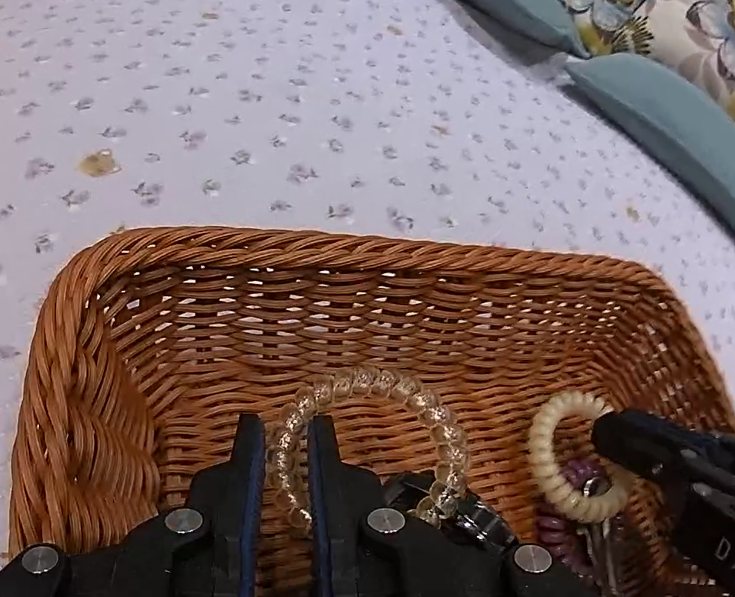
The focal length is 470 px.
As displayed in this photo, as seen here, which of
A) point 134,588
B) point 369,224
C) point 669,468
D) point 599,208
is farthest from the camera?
point 599,208

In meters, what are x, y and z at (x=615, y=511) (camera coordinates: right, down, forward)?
(0.105, 0.084, 0.159)

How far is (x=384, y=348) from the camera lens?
0.186 m

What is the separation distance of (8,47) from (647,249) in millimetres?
615

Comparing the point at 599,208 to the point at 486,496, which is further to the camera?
the point at 599,208

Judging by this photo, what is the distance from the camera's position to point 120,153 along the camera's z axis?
23.4cm

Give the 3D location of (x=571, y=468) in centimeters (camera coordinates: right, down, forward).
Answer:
(8.7, 6.9, 17.5)

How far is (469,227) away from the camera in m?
0.297

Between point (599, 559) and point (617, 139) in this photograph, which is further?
point (617, 139)

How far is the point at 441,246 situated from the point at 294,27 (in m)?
0.389

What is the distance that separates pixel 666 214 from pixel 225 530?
0.565 m

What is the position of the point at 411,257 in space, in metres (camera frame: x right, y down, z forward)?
(0.016, -0.015, 0.168)

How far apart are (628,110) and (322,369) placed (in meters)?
0.596

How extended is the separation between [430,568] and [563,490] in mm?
121

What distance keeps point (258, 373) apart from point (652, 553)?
21.3 centimetres

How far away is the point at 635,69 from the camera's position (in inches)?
21.75

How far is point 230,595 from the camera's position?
0.060 m

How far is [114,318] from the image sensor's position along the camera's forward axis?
0.129 m

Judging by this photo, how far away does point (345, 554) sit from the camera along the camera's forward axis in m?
0.070

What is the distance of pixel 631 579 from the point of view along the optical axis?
0.167 metres

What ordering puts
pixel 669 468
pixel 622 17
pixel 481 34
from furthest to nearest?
pixel 622 17 → pixel 481 34 → pixel 669 468

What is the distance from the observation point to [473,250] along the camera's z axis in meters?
0.185

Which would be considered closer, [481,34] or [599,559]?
[599,559]
